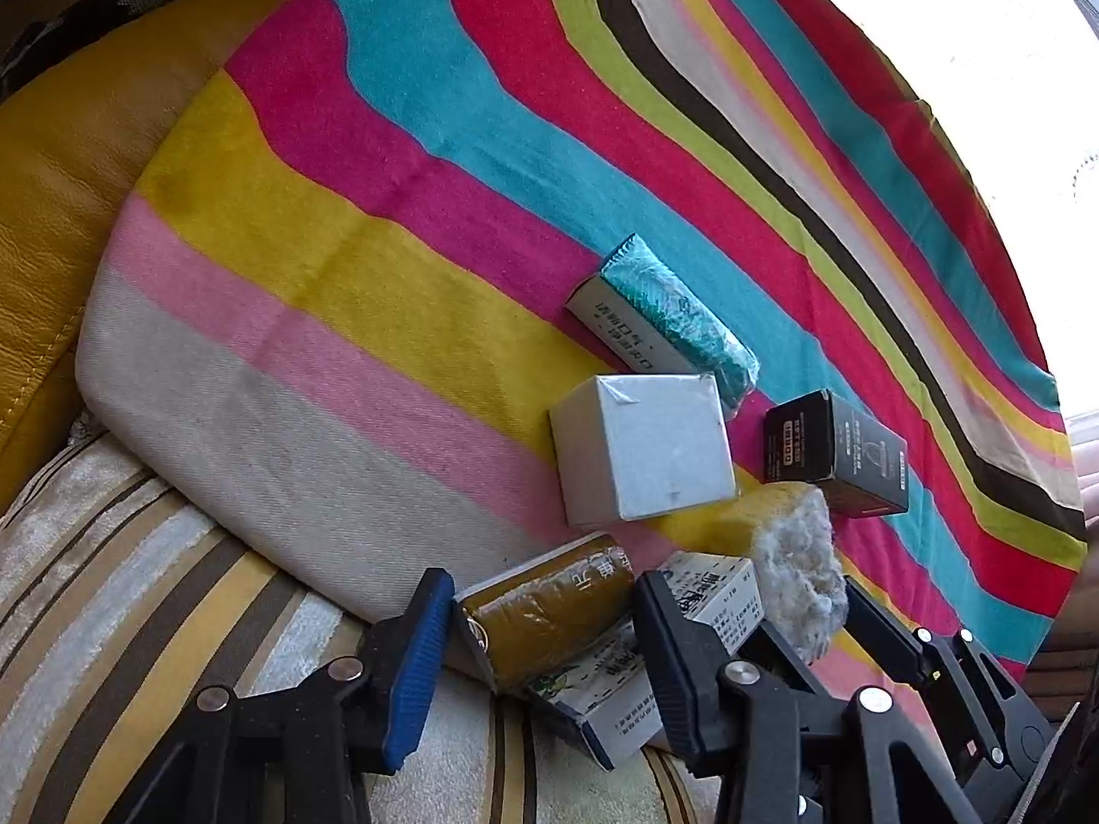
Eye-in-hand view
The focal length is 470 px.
1. Depth check: which is nearer the camera, the white printed box or the rainbow-striped cloth?
the white printed box
2. What distance separates the gold-brown packet from the camera (centimeters)?
about 10.5 cm
3. Check whether the gold-brown packet measures more than 1 cm from side to side.
yes
